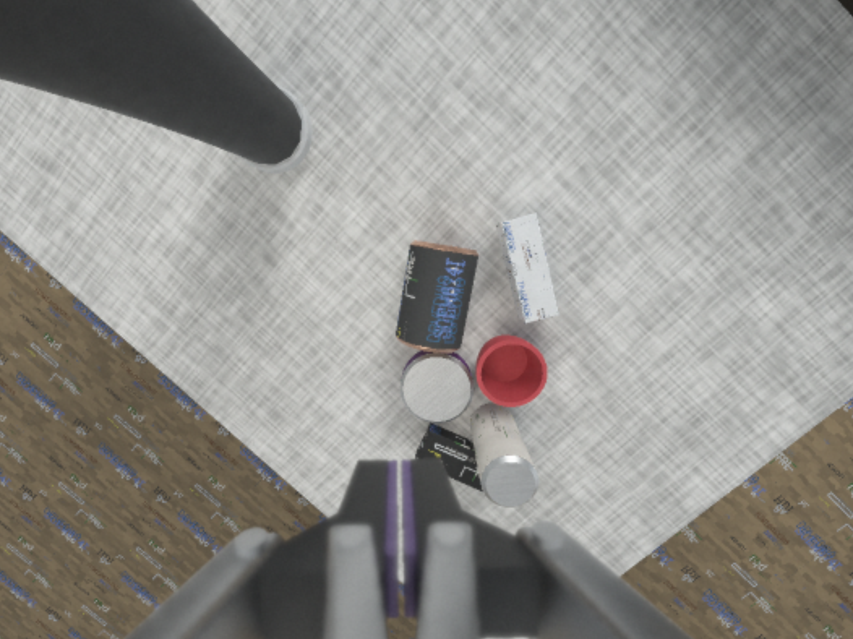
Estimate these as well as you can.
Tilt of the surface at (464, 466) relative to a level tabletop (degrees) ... 0 deg
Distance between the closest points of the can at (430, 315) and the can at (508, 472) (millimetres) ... 86 millimetres
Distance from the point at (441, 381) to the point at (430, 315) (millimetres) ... 93 millimetres
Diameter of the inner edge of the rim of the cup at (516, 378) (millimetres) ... 65 millimetres
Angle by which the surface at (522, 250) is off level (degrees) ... 0 deg
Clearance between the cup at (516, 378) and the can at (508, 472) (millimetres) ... 17 millimetres
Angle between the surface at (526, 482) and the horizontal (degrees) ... 3 deg
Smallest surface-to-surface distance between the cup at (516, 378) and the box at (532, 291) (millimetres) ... 17 millimetres
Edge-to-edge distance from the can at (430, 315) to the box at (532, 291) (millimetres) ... 30 millimetres
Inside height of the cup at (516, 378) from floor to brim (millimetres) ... 49 millimetres
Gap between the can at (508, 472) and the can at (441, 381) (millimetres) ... 17 millimetres
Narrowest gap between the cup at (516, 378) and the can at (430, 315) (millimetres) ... 22 millimetres
